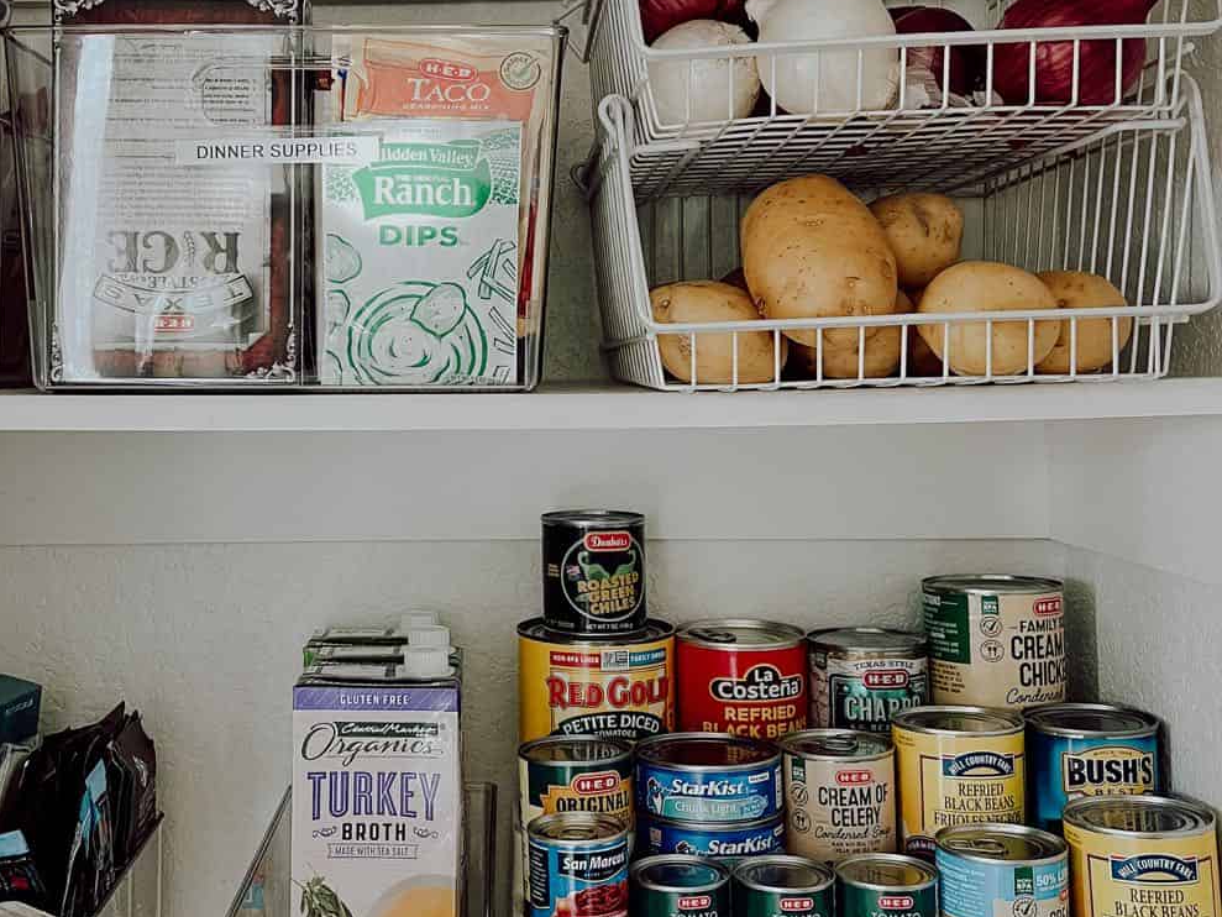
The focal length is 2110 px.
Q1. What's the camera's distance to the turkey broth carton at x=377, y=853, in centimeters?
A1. 112.8 cm

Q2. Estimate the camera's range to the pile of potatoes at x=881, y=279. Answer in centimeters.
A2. 106.6 cm

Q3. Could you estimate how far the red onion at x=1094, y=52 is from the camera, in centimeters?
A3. 105.1 cm

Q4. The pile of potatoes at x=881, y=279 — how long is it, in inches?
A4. 9.5 in

